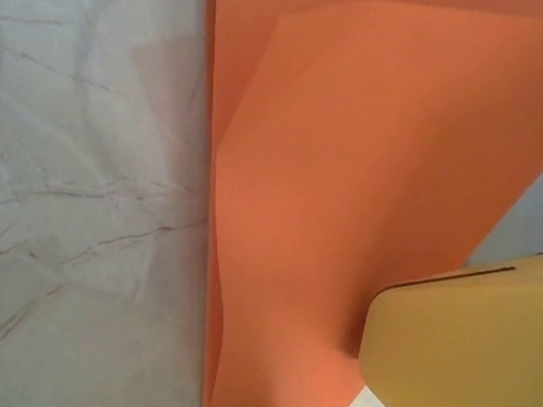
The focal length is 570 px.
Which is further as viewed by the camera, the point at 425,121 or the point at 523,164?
the point at 523,164

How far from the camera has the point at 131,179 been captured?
72mm

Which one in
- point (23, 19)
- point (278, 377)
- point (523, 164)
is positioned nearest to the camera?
point (23, 19)

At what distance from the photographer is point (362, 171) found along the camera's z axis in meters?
0.089

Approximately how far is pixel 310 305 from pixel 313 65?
0.118ft

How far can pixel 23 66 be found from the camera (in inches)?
2.49

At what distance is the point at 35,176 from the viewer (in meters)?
0.065

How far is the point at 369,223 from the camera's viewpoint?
0.092 m

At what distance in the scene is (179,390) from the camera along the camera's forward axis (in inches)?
3.18

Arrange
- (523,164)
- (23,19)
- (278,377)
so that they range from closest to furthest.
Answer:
1. (23,19)
2. (278,377)
3. (523,164)

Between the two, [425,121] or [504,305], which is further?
[425,121]

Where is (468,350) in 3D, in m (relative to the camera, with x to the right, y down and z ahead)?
(0.026, 0.019, 0.073)

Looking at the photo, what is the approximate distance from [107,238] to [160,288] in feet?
0.035

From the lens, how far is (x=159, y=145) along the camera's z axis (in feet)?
0.243

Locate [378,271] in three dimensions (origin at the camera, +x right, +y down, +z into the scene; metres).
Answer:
(0.018, 0.011, 0.095)

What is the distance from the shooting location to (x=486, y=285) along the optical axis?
73 millimetres

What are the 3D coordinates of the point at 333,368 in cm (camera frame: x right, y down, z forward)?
(1.0, 2.8, 9.3)

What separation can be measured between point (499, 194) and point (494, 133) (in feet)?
0.043

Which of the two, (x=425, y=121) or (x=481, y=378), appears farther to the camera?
(x=425, y=121)

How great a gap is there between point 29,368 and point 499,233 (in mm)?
96

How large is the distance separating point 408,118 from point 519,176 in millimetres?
39

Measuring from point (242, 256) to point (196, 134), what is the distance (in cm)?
1.8

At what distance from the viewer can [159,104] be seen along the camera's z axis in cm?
7.3
